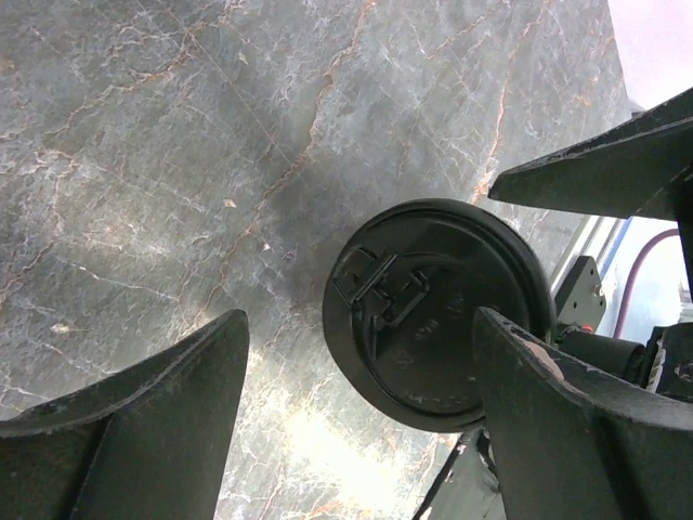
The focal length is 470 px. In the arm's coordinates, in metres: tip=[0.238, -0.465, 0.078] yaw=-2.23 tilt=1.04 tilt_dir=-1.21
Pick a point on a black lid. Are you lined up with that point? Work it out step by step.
Black lid: pixel (435, 262)
Spot straight below the gripper: (255, 299)
Error right in the picture ≈ 0.032 m
Error up in the picture ≈ 0.017 m
Picture right, in the arm's axes = (cos(yaw), sin(yaw)) = (cos(-2.23), sin(-2.23)) = (-0.612, -0.790)
Picture up, in the arm's axes = (-sin(yaw), cos(yaw)) = (0.790, -0.612)
Move = error right × picture right + error up × picture up = 0.032 × (-0.612, -0.790) + 0.017 × (0.790, -0.612) = (-0.006, -0.036) m
Goal = tip + move = (0.238, -0.465) + (-0.006, -0.036) = (0.232, -0.501) m
Length of the move = √((-0.006)² + (-0.036)²) = 0.036 m
Lined up (within 0.02 m)? 0.036 ≥ 0.02, so no
